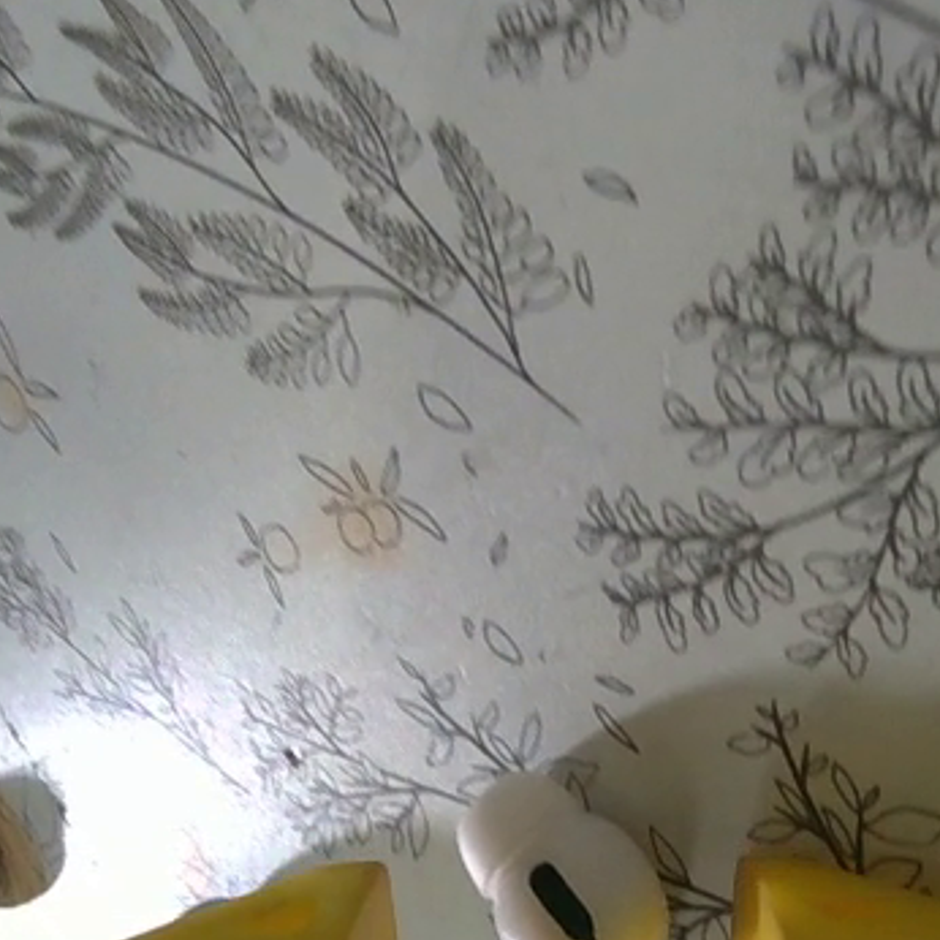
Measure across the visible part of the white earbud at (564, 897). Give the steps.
True size ≈ 1.6 cm
Edge pixels: (491, 902), (662, 891)
Size in the image = √((662 − 491)² + (902 − 891)²) = 171 px
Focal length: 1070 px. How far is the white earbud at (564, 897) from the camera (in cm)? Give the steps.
Depth = focal length × true size ÷ size in the image = 1070 × 1.6 ÷ 171 = 10.0 cm
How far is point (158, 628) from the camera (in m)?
0.137
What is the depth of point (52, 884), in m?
0.172
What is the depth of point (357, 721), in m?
0.120
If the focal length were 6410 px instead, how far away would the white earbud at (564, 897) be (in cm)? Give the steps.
Depth = focal length × true size ÷ size in the image = 6410 × 1.6 ÷ 171 = 60.0 cm
